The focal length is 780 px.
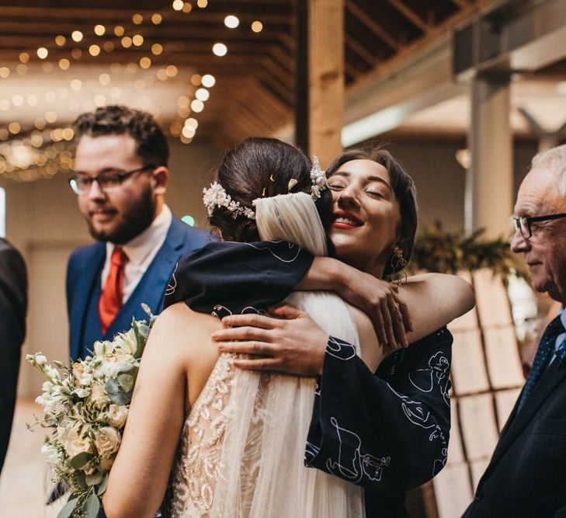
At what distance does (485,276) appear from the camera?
369 cm

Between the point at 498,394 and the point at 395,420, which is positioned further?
the point at 498,394

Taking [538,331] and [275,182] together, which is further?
[538,331]

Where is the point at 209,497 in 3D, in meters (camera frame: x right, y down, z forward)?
(-0.14, 0.45, 1.46)

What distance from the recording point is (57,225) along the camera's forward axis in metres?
7.62

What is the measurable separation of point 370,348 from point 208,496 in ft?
1.39

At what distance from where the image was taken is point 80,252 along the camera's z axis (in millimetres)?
3006

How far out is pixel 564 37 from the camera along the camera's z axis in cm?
627

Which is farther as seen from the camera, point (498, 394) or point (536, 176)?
point (498, 394)

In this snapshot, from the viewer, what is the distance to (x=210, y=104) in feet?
19.6

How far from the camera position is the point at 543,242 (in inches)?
73.2

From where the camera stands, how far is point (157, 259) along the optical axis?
277 cm

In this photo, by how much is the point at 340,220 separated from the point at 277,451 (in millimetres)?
522

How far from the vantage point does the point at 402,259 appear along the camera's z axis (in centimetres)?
189

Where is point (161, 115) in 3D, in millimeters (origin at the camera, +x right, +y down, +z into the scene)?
(-814, -965, 5230)

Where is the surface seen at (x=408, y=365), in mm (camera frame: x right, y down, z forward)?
(273, 233, 1703)

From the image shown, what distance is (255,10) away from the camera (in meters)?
5.87

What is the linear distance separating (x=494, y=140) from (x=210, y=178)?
6.75 m

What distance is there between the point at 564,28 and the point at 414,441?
211 inches

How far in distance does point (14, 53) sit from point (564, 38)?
423 centimetres

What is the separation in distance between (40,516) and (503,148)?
5.53 meters

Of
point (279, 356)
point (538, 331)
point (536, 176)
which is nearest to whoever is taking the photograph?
point (279, 356)

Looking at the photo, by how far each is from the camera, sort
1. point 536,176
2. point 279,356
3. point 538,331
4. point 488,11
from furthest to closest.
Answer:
point 488,11, point 538,331, point 536,176, point 279,356
